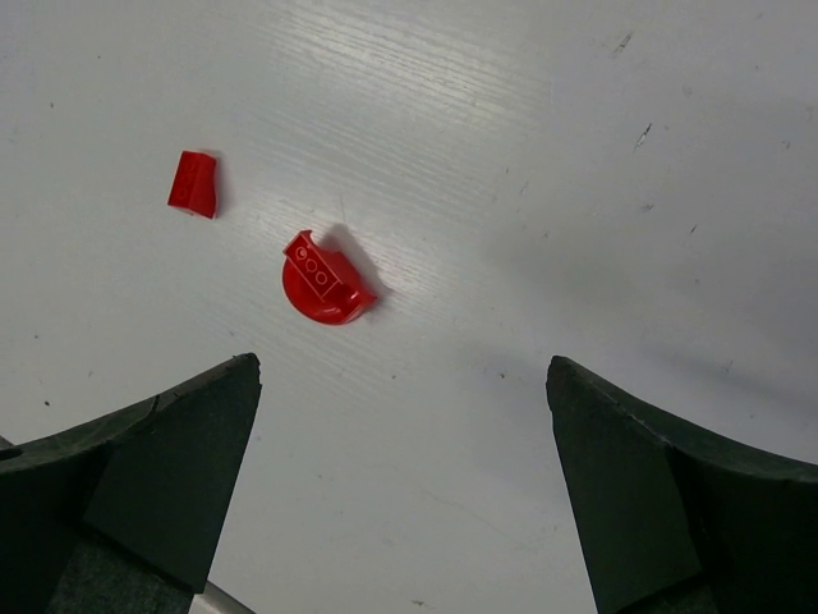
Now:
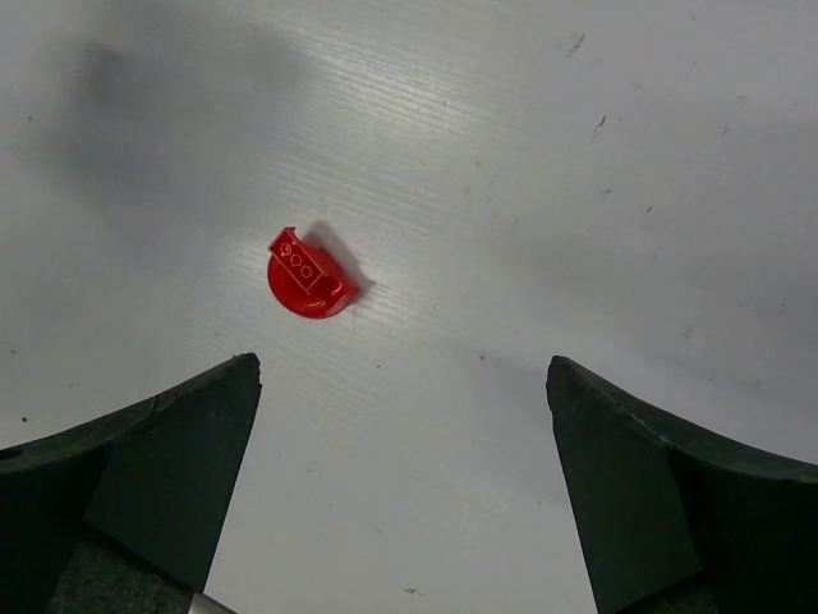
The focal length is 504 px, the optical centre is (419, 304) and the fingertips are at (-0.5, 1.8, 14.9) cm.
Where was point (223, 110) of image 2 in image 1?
[240, 103]
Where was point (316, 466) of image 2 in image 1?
[327, 471]
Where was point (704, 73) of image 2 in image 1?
[768, 80]
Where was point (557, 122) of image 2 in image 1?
[597, 128]
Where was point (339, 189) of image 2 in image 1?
[359, 192]
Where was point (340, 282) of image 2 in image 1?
[357, 290]
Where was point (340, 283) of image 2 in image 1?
[356, 291]
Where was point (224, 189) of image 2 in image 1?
[240, 187]
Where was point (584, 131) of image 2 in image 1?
[626, 139]
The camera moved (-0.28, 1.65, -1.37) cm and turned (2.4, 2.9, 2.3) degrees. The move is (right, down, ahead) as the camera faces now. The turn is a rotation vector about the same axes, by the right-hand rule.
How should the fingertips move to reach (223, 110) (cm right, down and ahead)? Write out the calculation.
Match in image 1: (240, 103)
Lens distortion: small
Without the rotation = (240, 103) rotated by (-2.4, -2.9, -2.3) degrees = (206, 131)
Disparity in y = 131 - 110 = 21 px
Pixels from centre = 131 - 304 = -173 px
Depth = (focal length * move down - pixels from centre * move ahead) / disparity = (504 * 1.65 - (-173) * (-1.37)) / 21 = (831.6 - 237.01) / 21 = 594.59 / 21 = 28.3 cm
Right of the camera = (x - centre x) * depth / focal length = (223 - 419) * 28.3 / 504 = -11.0 cm
Down from the camera = (y - centre y) * depth / focal length = (110 - 304) * 28.3 / 504 = -10.9 cm
From the fingertips = (right, down, depth) - fingertips = (-11.0, -10.9, 28.3) - (-0.5, 1.8, 14.9) = (-10.5, -12.7, 13.4) cm
Would closing now pinch that exact spot? no
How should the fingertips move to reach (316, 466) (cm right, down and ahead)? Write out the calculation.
Match in image 1: (327, 471)
Lens distortion: small
Without the rotation = (327, 471) rotated by (-2.4, -2.9, -2.3) degrees = (306, 501)
Disparity in y = 501 - 466 = 35 px
Pixels from centre = 501 - 304 = 197 px
Depth = (focal length * move down - pixels from centre * move ahead) / disparity = (504 * 1.65 - 197 * (-1.37)) / 35 = (831.6 - (-269.89)) / 35 = 1101.49 / 35 = 31.5 cm
Right of the camera = (x - centre x) * depth / focal length = (316 - 419) * 31.5 / 504 = -6.4 cm
Down from the camera = (y - centre y) * depth / focal length = (466 - 304) * 31.5 / 504 = 10.1 cm
From the fingertips = (right, down, depth) - fingertips = (-6.4, 10.1, 31.5) - (-0.5, 1.8, 14.9) = (-5.9, 8.3, 16.6) cm
Would closing now pinch that exact spot? no
